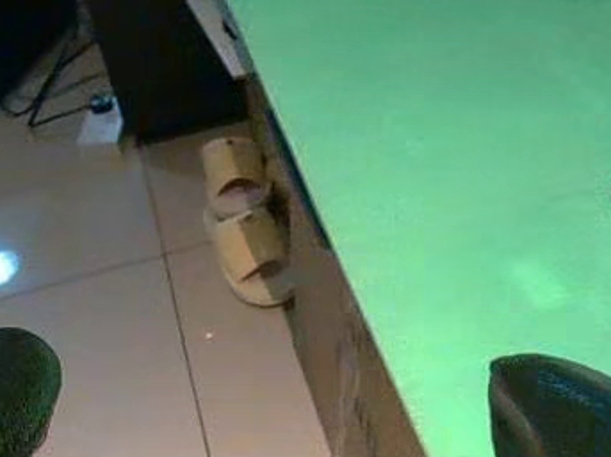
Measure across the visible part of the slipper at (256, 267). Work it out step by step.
Real size ≈ 13.5 cm
Opposite edges: (237, 216), (271, 306)
Apparent size = √((271 - 237)² + (306 - 216)²) = 96 px
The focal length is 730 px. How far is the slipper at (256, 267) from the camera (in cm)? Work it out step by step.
Depth = focal length · real size / apparent size = 730 · 13.5 / 96 = 102.7 cm
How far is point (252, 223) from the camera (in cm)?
100.7
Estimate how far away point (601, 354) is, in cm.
27.6
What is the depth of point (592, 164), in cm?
33.3
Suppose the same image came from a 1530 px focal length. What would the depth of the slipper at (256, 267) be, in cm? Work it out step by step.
Depth = focal length · real size / apparent size = 1530 · 13.5 / 96 = 215.2 cm
